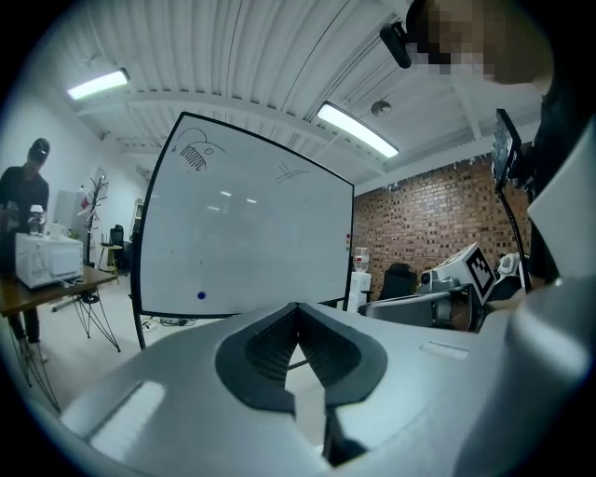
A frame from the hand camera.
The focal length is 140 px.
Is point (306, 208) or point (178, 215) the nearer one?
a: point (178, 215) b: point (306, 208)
a
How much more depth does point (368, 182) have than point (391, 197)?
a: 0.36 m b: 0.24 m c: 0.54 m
c
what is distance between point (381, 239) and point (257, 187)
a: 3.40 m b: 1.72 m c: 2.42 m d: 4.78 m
c
